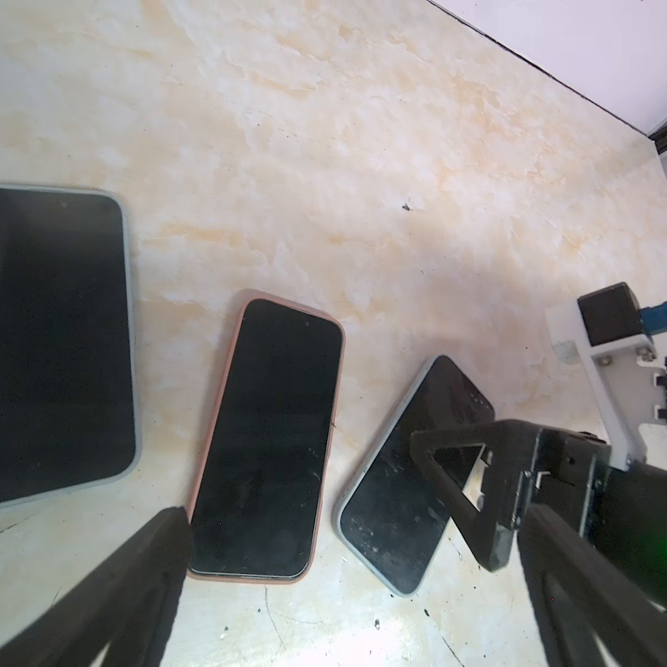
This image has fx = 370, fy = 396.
- Teleop here, how wide is the pink-cased phone seen at (269, 439) so I can set the jaws?
A. 41 millimetres
B. 71 millimetres
- B
- Find the real distance, not the image one, between the grey-cased phone seen at (41, 346) and the pink-cased phone seen at (269, 439).
A. 124 millimetres
B. 30 millimetres
C. 61 millimetres
- A
- Is the pink-cased phone seen at (269, 439) or is the pale blue-grey phone case the farther one from the camera?
A. the pale blue-grey phone case
B. the pink-cased phone
- A
